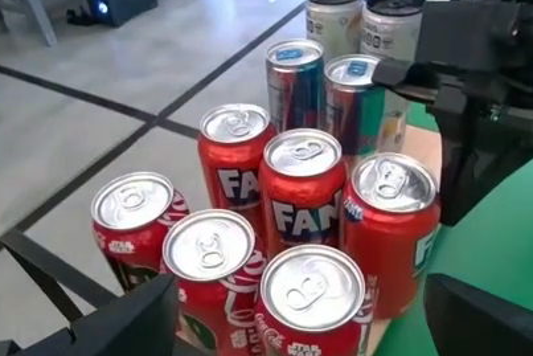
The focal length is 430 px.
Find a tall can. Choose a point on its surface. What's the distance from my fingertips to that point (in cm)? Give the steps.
Where the fingertips would meet: pixel (301, 293), depth ≈ 11.0 cm
Tall can: pixel (392, 209), depth ≈ 25.9 cm
Ahead = object depth - fingertip depth = 25.9 - 11.0 = 14.9 cm
Right of the fingertips ≈ 6.8 cm
Down from the fingertips ≈ -2.4 cm
Straight-line distance = √(ahead² + right² + down²) = √(14.9² + 6.8² + (-2.4)²) = 16.6 cm
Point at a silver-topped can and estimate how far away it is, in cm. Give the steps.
Position in the image: (315, 306)
Edges: (258, 325), (367, 342)
Span in the image = √((367 - 258)² + (342 - 325)²) = 110 px
Actual span ≈ 5.7 cm
Distance from the camera = focal length · actual span / span in the image = 430 · 5.7 / 110 = 22.3 cm
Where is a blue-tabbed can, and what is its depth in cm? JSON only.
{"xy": [294, 56], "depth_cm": 38.4}
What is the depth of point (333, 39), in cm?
42.1
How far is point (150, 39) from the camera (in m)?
2.701
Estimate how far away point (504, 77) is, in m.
0.245
